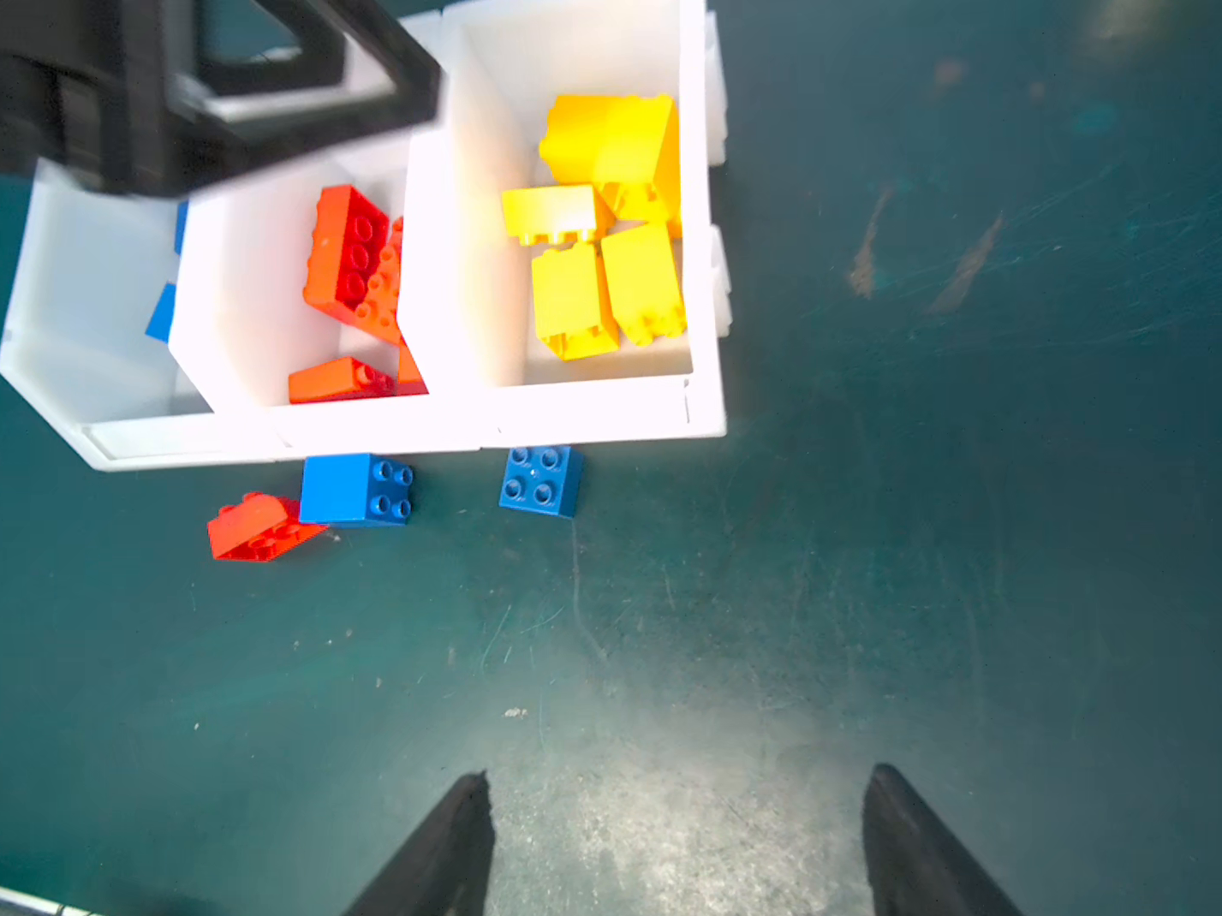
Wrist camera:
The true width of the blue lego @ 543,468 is 3.6 cm.
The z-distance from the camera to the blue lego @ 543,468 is 27.9 cm.
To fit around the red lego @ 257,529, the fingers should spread 4.9 cm.
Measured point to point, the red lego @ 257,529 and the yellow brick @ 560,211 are 21.5 cm apart.
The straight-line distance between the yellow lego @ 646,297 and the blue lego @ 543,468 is 9.0 cm.
